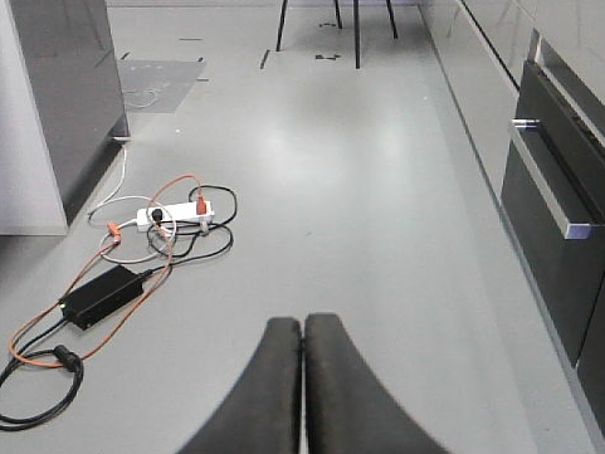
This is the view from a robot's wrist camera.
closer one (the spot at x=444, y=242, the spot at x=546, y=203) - the spot at x=546, y=203
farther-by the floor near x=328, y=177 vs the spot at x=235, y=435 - 6.4 feet
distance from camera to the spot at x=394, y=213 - 6.1 feet
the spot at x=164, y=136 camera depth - 7.6 feet
